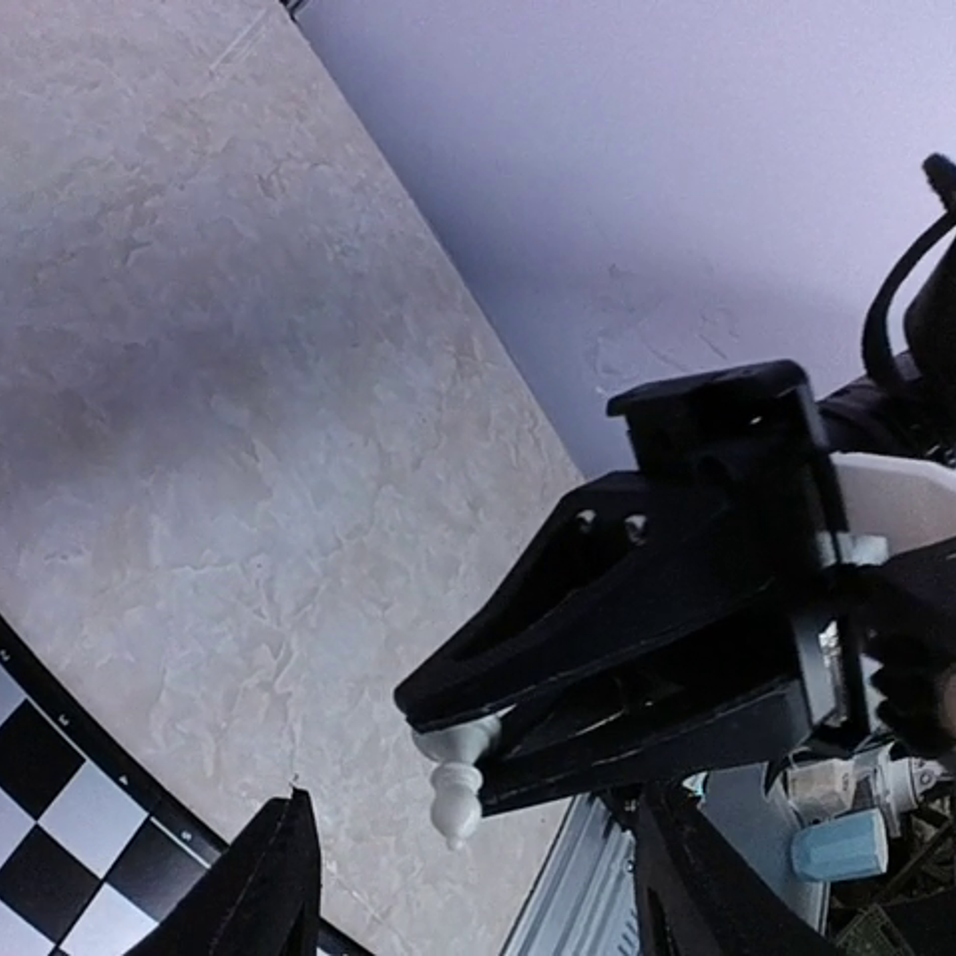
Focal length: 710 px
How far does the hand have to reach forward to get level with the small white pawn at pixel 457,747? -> 3.5 cm ahead.
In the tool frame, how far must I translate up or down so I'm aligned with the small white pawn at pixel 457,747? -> It's 2.1 cm down.
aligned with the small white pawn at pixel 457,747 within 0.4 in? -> no
